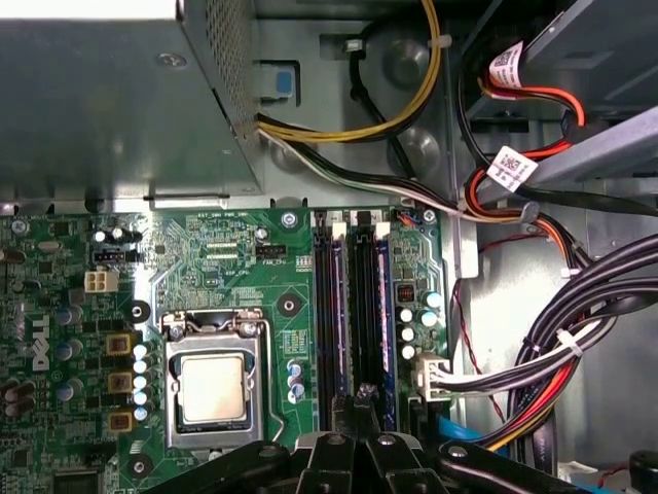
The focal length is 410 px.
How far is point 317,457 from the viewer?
9.7cm

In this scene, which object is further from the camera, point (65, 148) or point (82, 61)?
point (65, 148)

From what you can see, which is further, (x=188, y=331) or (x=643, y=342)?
(x=643, y=342)

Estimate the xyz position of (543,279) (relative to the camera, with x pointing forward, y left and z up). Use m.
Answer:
(0.235, -0.124, -0.016)

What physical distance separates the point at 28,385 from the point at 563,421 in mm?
284

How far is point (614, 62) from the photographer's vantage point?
0.165 m

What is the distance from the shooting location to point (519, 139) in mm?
226

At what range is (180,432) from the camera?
194 millimetres

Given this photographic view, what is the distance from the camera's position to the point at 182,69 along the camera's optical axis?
85 millimetres

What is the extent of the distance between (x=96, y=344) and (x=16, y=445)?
0.194 ft

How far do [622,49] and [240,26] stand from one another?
14.6 centimetres

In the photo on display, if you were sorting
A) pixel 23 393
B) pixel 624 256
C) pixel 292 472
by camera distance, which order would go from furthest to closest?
pixel 23 393 → pixel 624 256 → pixel 292 472

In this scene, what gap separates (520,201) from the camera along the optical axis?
0.202 meters

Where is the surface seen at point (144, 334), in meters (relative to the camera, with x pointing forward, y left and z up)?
(0.200, 0.091, -0.041)

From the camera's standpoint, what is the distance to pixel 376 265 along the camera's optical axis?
19.8 cm

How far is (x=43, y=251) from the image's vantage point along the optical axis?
7.87 inches

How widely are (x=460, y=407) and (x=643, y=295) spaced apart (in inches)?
4.19

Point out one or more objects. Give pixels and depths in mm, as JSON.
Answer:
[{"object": "power supply box", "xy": [113, 102], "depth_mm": 99}, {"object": "green motherboard", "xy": [235, 268], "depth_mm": 206}, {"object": "processor", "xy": [212, 389], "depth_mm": 196}]
